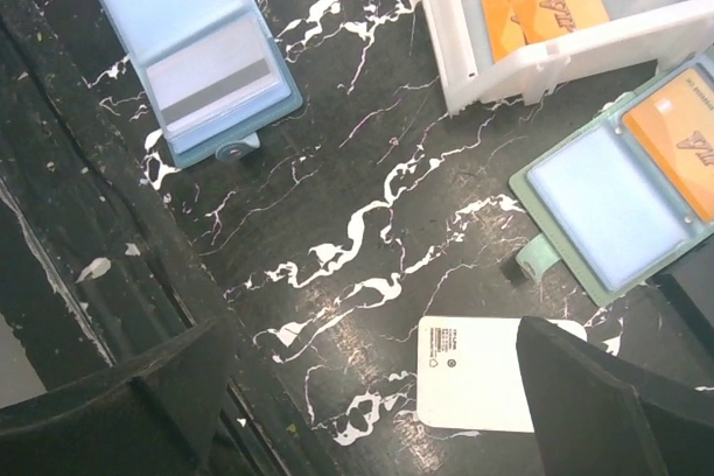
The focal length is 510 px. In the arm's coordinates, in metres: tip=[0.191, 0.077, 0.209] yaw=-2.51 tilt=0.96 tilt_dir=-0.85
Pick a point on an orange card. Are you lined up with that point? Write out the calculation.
Orange card: at (712, 158)
Spot straight below the gripper: (411, 313)
Gap right in the picture: about 0.192 m
Gap up in the picture: about 0.096 m
Picture right, in the arm's axes = (cos(yaw), sin(yaw)) = (cos(-2.51), sin(-2.51)) = (-0.807, -0.590)
Picture up, in the arm's axes = (-sin(yaw), cos(yaw)) = (0.590, -0.807)
Move = gap right * picture right + gap up * picture up = 0.192 * (-0.807, -0.590) + 0.096 * (0.590, -0.807) = (-0.098, -0.191) m
Goal = tip + move = (0.191, 0.077) + (-0.098, -0.191) = (0.093, -0.114) m
Distance to move = sqrt((-0.098)^2 + (-0.191)^2) = 0.215 m
Lined up (within 0.02 m)? 0.215 >= 0.02, so no
